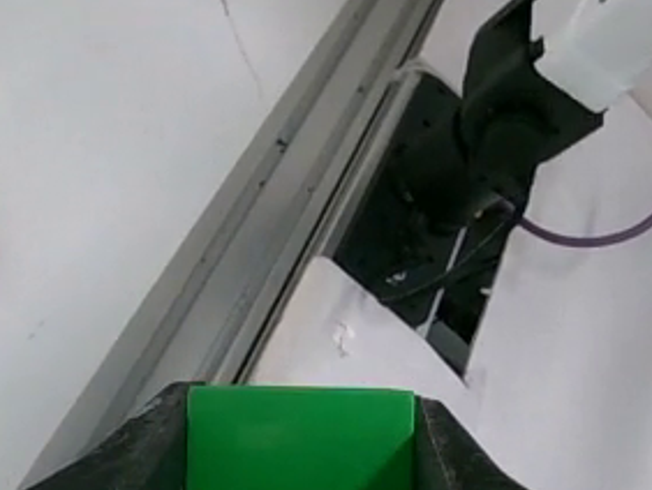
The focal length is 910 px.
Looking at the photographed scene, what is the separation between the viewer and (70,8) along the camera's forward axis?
50.2 centimetres

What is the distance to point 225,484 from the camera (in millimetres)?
126

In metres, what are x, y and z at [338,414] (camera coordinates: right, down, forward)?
(0.002, 0.024, 0.127)

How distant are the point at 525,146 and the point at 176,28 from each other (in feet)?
0.706

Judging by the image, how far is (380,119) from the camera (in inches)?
24.70

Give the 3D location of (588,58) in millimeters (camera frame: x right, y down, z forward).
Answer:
(125, -88, 439)

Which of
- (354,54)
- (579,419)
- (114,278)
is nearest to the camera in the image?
(114,278)

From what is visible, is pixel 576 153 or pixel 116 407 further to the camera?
pixel 576 153

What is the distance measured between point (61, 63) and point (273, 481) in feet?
1.317

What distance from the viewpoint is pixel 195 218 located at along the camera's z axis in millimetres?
494

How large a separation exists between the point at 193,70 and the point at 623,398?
0.385m

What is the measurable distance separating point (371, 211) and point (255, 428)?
0.439m

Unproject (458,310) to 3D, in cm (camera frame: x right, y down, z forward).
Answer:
(8.7, 4.4, 59.2)

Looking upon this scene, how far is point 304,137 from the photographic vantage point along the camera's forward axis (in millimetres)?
591

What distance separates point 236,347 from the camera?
0.482m

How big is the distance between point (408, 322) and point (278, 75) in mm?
176

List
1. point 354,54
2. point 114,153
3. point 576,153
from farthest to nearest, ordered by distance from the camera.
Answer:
point 576,153 > point 354,54 > point 114,153

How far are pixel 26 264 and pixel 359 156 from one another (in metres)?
0.249

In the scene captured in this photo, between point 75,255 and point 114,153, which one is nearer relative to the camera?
point 75,255

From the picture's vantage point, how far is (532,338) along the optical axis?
62.3 cm

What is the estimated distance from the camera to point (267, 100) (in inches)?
22.27

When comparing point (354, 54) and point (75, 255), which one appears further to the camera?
point (354, 54)

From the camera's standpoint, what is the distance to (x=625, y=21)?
0.420 m
